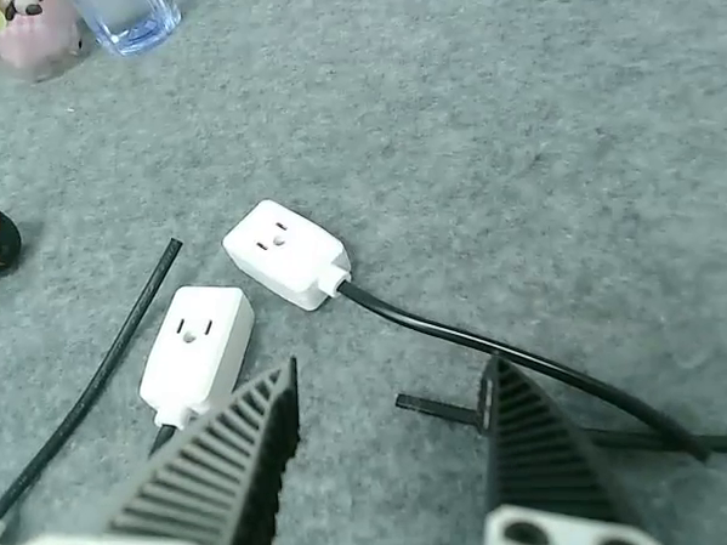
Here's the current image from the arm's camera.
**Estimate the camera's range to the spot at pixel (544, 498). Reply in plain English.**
Seen from the camera, the spot at pixel (544, 498) lies at a depth of 0.083 m.

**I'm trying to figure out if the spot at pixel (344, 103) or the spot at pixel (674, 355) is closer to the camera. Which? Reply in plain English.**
Measured from the camera, the closer of the spot at pixel (344, 103) and the spot at pixel (674, 355) is the spot at pixel (674, 355).

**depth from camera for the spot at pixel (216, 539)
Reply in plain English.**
The camera is separated from the spot at pixel (216, 539) by 0.076 m.

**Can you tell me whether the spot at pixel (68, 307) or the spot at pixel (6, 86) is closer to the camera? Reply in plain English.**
Of the spot at pixel (68, 307) and the spot at pixel (6, 86), the shallower in depth is the spot at pixel (68, 307).

